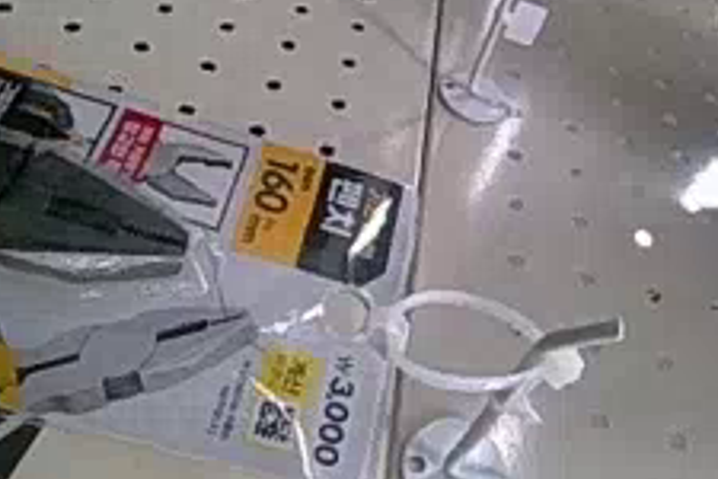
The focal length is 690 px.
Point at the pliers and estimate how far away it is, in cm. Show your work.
Location: (106, 362)
Edge pixels: (21, 385), (257, 326)
Apparent span = √((257 - 21)² + (385 - 326)²) = 243 px
Real span ≈ 4.2 cm
Distance = focal length × real span / apparent span = 690 × 4.2 / 243 = 11.9 cm
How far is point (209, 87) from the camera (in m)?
0.285
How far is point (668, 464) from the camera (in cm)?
22.5
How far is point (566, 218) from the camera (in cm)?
28.9
